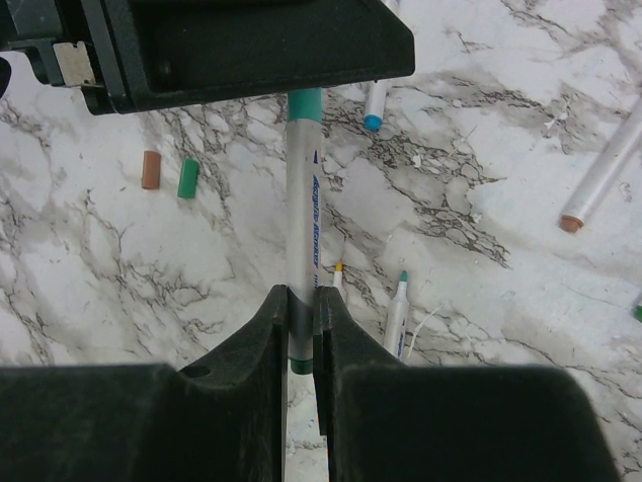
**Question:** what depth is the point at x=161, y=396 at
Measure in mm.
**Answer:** approximately 34 mm

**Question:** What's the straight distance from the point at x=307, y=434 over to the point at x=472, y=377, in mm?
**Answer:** approximately 279 mm

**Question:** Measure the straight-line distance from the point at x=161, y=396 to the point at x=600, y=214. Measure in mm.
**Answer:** approximately 283 mm

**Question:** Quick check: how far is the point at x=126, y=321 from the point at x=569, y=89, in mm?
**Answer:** approximately 367 mm

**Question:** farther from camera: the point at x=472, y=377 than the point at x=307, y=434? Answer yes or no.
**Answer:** no

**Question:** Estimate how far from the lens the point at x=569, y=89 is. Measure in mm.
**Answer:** approximately 253 mm

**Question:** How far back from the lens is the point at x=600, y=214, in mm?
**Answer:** approximately 244 mm

